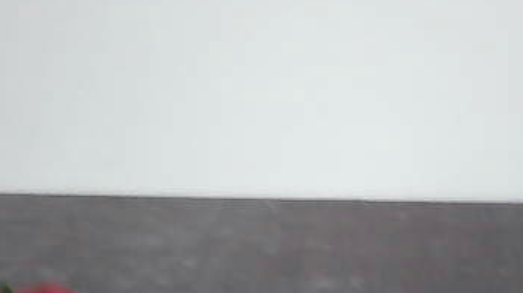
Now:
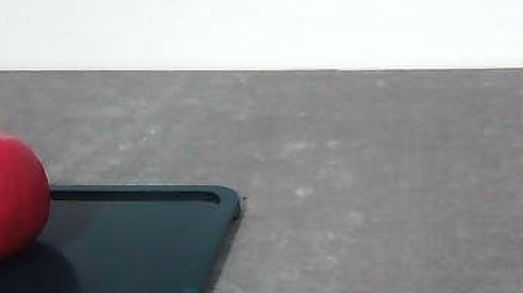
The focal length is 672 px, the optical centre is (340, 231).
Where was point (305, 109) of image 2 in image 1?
[331, 243]
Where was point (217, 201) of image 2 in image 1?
out of view
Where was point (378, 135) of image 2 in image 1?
[399, 273]
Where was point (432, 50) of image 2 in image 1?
[450, 184]
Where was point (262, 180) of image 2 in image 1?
out of view
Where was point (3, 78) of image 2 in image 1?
[53, 203]
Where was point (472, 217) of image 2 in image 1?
out of view
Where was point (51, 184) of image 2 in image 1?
out of view
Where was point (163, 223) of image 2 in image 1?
out of view
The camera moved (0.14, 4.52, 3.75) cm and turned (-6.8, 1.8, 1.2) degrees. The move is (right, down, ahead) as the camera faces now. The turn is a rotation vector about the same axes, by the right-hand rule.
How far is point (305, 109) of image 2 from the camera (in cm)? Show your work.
In image 1: (331, 243)
Lens distortion: small
With the camera's turn undone = (331, 243) rotated by (6.8, -1.8, -1.2) degrees = (309, 163)
Shift in y = 163 - 109 = 54 px
Pixels from centre = 163 - 231 = -68 px
Depth = (focal length * move down - pixels from centre * move ahead) / shift = (672 * 4.52 - (-68) * 3.75) / 54 = (3037.44 - (-255)) / 54 = 3292.44 / 54 = 61.0 cm
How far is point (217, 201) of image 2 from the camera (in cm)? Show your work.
In image 1: out of view, so can't triangulate
Depth by eye: about 45.0 cm
